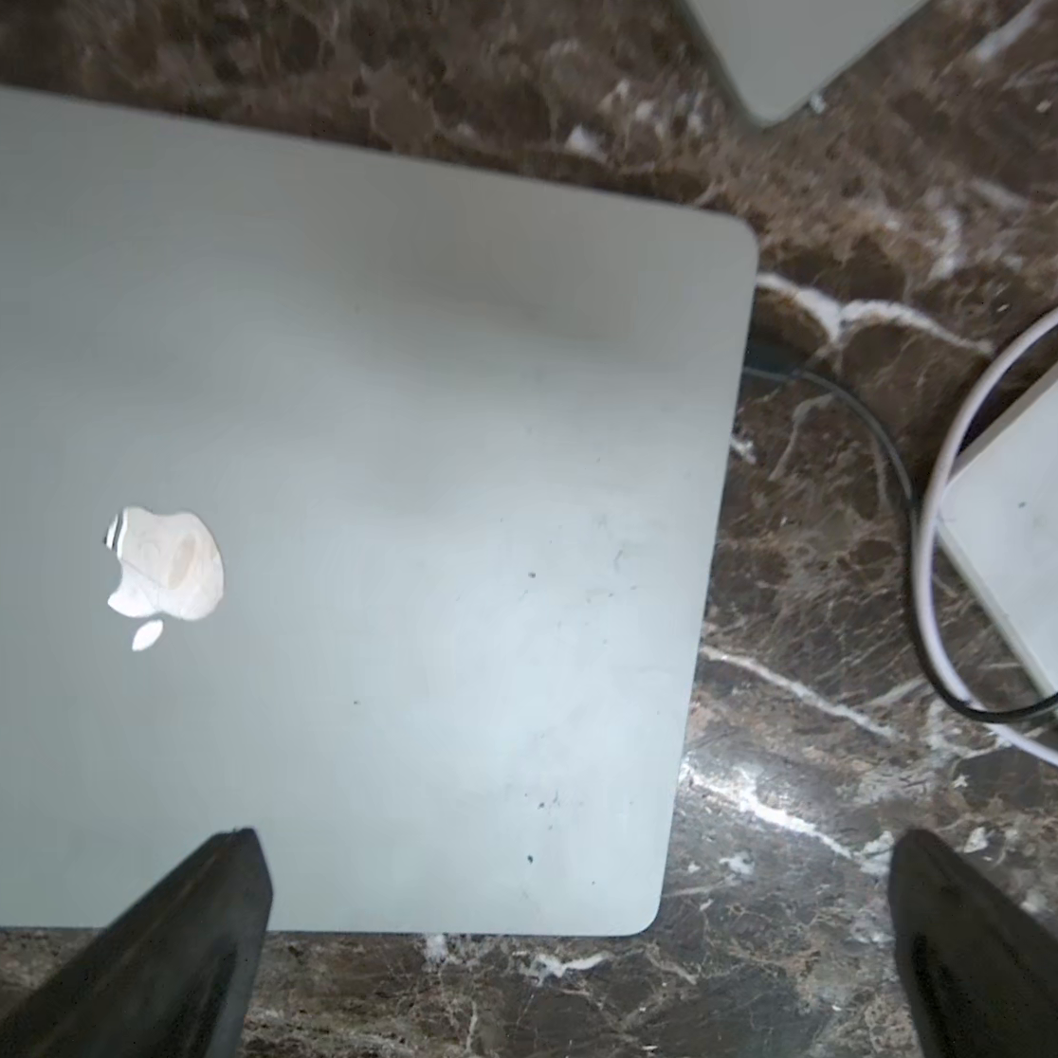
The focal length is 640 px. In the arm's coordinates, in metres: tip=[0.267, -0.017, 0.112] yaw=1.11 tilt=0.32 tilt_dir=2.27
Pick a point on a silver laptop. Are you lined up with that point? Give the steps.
Silver laptop: pixel (194, 452)
Spot straight below the gripper: (527, 628)
Gap right in the image ≈ -0.086 m
Gap up in the image ≈ 0.050 m
Image right, in the arm's axes = (cos(yaw), sin(yaw)) = (cos(1.11), sin(1.11)) = (0.445, 0.896)
Image up, in the arm's axes = (-sin(yaw), cos(yaw)) = (-0.896, 0.445)
Move = gap right × image right + gap up × image up = -0.086 × (0.445, 0.896) + 0.050 × (-0.896, 0.445) = (-0.083, -0.055) m
Goal = tip + move = (0.267, -0.017) + (-0.083, -0.055) = (0.184, -0.072) m
Length of the move = √((-0.083)² + (-0.055)²) = 0.100 m
Lined up (within 0.02 m)? 0.100 ≥ 0.02, so no
